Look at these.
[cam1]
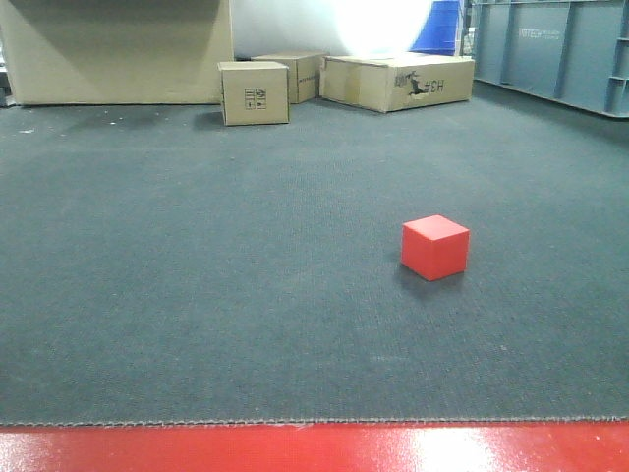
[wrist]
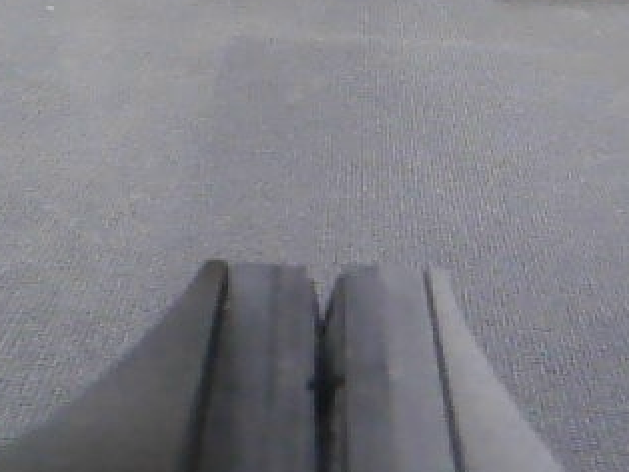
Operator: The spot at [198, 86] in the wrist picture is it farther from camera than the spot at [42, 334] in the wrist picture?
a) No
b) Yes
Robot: b
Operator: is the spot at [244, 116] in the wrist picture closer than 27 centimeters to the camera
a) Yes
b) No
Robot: b
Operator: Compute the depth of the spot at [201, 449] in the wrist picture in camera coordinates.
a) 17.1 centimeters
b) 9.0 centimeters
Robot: b
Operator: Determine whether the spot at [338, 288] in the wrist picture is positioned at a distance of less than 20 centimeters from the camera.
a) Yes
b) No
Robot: a
